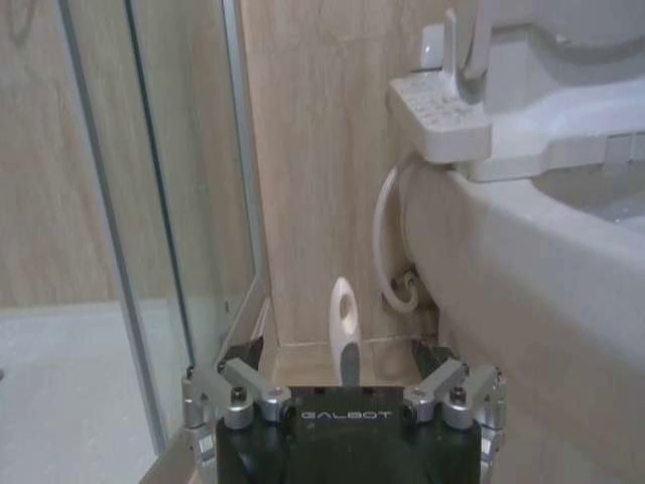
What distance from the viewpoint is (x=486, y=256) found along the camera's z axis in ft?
1.298

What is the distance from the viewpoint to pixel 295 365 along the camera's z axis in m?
0.791

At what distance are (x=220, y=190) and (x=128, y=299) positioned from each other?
0.305 metres

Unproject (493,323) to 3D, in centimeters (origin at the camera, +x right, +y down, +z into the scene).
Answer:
(21.3, 7.1, 40.3)

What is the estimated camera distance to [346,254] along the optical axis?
0.812 meters

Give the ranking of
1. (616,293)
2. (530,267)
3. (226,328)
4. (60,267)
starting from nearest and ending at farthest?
(616,293) → (530,267) → (226,328) → (60,267)

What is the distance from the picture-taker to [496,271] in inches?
15.00

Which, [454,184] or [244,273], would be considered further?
[244,273]

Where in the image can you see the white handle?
(344, 334)

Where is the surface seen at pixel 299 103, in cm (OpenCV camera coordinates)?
(-5.0, -23.3, 70.2)

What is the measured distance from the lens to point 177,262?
47.9 cm

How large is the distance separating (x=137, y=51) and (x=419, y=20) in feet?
1.787

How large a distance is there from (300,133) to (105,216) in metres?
0.449

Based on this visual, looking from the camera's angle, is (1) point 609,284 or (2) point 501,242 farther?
(2) point 501,242

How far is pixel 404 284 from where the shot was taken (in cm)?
79.0

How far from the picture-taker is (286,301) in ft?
2.548

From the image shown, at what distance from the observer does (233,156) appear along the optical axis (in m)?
0.657

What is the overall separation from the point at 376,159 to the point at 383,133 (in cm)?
4.6
